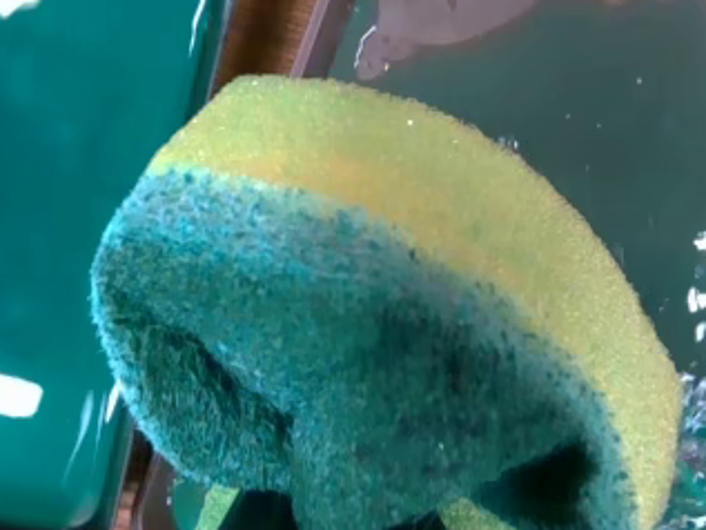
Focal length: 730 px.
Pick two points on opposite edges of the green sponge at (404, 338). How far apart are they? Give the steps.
True span ≈ 4.4 cm
Edges: (294, 511), (519, 160)
Apparent span = √((519 − 294)² + (511 − 160)²) = 417 px
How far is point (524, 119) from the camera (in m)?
0.253
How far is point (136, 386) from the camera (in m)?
0.083
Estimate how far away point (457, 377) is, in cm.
6.8
